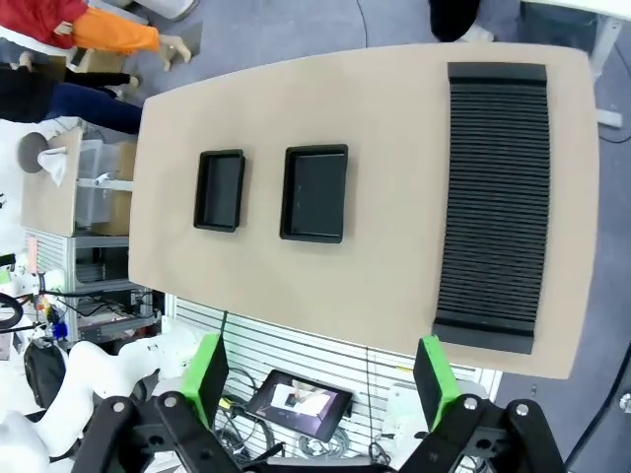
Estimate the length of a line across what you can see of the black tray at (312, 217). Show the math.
Real size ≈ 12.5 cm
Edges: (284, 190), (344, 194)
Size in the image = √((344 - 284)² + (194 - 190)²) = 60 px
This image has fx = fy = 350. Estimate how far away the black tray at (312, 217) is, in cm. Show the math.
Distance from the camera = focal length · real size / size in the image = 350 · 12.5 / 60 = 72.9 cm
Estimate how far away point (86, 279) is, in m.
2.137
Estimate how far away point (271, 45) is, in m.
1.782
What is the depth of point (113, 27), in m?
1.691
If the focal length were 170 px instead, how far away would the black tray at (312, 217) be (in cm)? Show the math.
Distance from the camera = focal length · real size / size in the image = 170 · 12.5 / 60 = 35.4 cm
